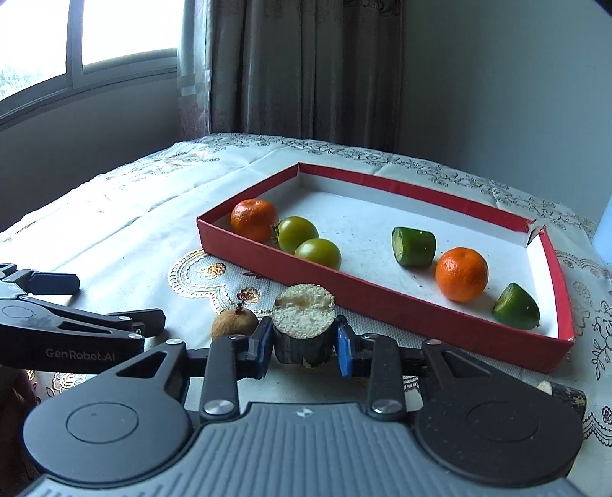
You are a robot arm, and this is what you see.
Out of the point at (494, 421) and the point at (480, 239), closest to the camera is the point at (494, 421).
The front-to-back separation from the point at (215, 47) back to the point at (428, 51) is twenty-eight centimetres.
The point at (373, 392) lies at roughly six centimetres from the camera.
